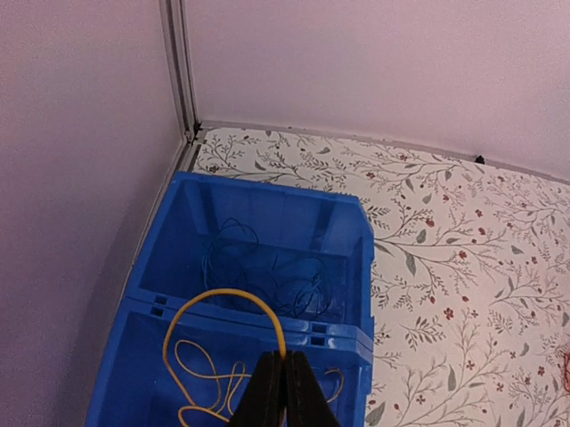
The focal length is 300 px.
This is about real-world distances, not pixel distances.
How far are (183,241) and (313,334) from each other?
19.3 cm

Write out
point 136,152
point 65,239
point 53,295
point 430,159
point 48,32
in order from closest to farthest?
point 48,32, point 53,295, point 65,239, point 136,152, point 430,159

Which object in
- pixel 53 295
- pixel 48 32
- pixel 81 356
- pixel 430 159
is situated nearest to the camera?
pixel 48 32

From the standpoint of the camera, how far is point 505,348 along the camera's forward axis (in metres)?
0.319

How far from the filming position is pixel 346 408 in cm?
25.7

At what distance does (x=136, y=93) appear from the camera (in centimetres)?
37.2

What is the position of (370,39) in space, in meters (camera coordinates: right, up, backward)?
(0.141, 0.270, -0.417)

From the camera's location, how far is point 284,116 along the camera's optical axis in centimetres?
56.2

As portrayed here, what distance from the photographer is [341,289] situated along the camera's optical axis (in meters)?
0.368

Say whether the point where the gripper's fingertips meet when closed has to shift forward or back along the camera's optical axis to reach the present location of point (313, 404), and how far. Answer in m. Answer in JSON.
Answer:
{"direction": "back", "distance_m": 0.032}

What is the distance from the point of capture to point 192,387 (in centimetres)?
28.6

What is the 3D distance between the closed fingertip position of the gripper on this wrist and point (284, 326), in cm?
14.4

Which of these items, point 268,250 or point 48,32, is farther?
point 268,250

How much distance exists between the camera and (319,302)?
13.97 inches

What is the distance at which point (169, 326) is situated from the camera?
9.40 inches

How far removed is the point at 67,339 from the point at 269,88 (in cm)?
49.2

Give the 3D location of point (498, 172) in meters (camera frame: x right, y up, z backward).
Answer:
(0.464, 0.080, -0.537)

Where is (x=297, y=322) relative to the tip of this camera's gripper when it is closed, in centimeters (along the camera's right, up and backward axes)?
(1.2, -4.0, -14.1)

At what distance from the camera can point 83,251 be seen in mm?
295

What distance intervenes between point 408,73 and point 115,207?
1.655 feet

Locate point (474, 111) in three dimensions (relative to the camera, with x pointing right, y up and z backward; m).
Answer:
(0.375, 0.191, -0.491)

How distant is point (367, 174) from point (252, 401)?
470 mm

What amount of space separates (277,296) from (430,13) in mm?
471

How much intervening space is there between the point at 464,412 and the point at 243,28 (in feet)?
2.066

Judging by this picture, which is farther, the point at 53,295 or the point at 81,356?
the point at 81,356

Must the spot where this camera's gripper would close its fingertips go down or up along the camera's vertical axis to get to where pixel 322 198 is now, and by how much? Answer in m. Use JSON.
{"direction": "up", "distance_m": 0.063}

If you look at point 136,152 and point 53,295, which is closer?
point 53,295
